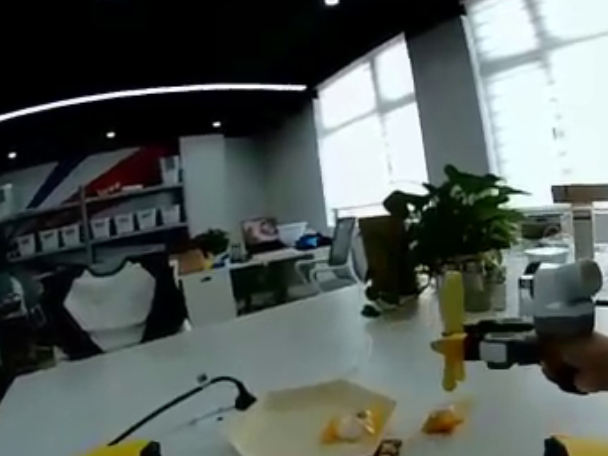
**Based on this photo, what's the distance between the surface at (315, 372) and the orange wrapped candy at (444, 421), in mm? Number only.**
289

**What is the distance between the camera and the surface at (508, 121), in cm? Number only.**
223.7

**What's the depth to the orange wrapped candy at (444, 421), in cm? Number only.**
37.0

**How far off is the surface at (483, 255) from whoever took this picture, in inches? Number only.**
32.6

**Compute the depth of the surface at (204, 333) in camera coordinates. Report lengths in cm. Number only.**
99.3

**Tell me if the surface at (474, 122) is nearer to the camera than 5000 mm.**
Yep

